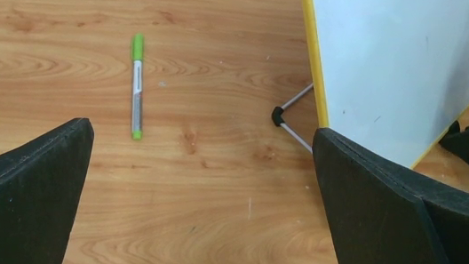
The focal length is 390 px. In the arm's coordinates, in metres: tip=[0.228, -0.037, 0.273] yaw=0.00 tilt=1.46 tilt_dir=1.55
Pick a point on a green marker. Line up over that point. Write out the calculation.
Green marker: at (135, 86)
Spot straight below the gripper: (168, 254)
Offset right in the image ≈ -0.051 m
Offset up in the image ≈ 0.178 m
Image right, in the arm's axes = (cos(yaw), sin(yaw)) = (cos(0.00), sin(0.00)) = (1.000, 0.000)
Image up, in the arm's axes = (-sin(yaw), cos(yaw)) = (0.000, 1.000)
Move = offset right * image right + offset up * image up = -0.051 * (1.000, 0.000) + 0.178 * (0.000, 1.000) = (-0.051, 0.178) m
Target = tip + move = (0.228, -0.037) + (-0.051, 0.178) = (0.177, 0.141) m
Length of the move = sqrt((-0.051)^2 + 0.178^2) = 0.185 m
Lined up before moving (within 0.02 m)? 0.185 >= 0.02, so no
